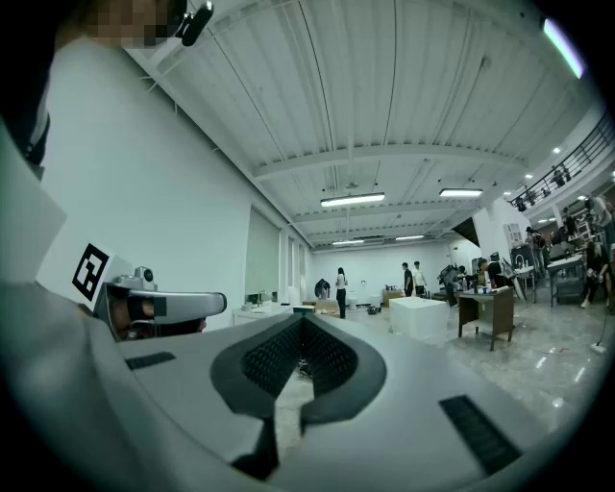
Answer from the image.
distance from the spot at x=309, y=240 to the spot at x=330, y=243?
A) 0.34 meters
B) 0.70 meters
B
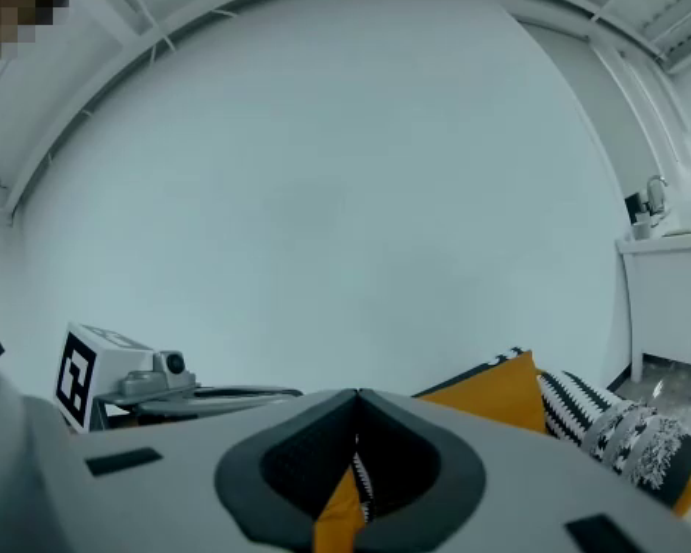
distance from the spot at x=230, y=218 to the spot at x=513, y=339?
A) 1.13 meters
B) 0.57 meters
A
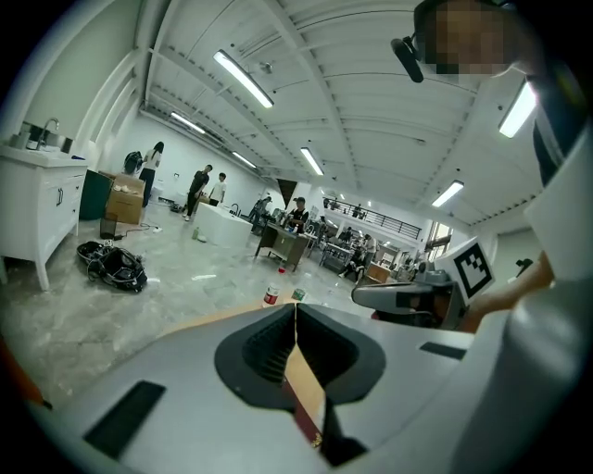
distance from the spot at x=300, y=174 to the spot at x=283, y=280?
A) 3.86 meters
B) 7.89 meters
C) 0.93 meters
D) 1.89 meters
A
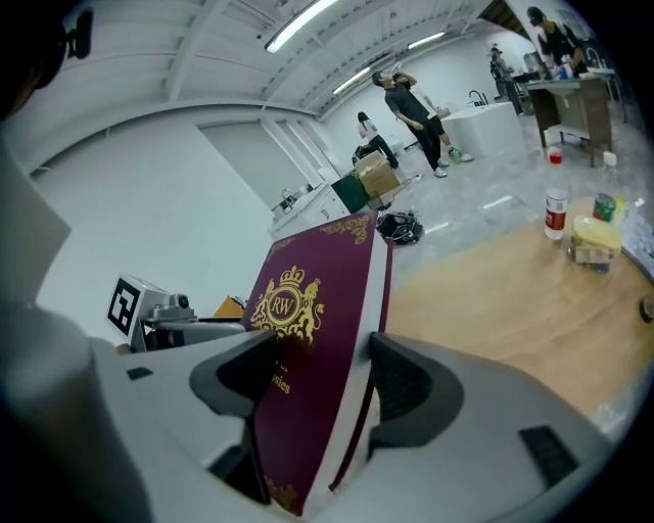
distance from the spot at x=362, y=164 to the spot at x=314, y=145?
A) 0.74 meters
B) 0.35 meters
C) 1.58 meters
C
